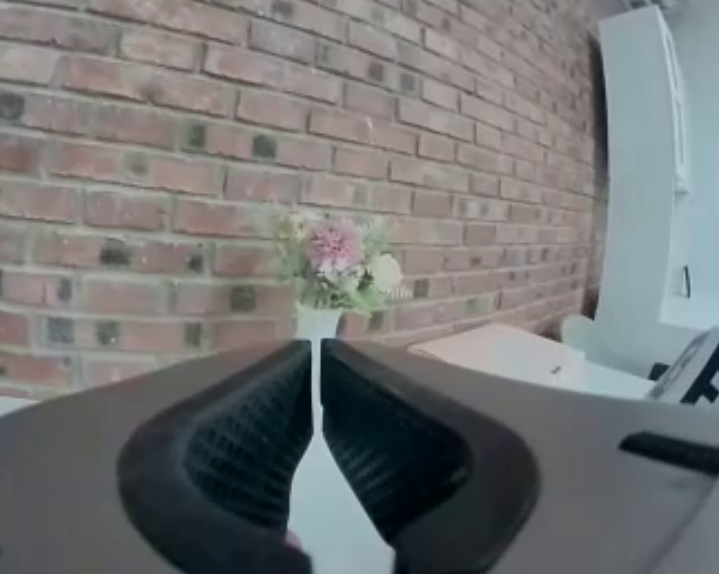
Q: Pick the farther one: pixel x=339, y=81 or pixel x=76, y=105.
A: As for pixel x=339, y=81 and pixel x=76, y=105, the farther away is pixel x=339, y=81.
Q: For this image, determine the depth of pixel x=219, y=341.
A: Measured from the camera, pixel x=219, y=341 is 20.5 in away.
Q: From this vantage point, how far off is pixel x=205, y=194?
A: The depth at pixel x=205, y=194 is 17.5 in.
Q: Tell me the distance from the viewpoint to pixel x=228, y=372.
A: Pixel x=228, y=372 appears at a camera distance of 3.4 in.
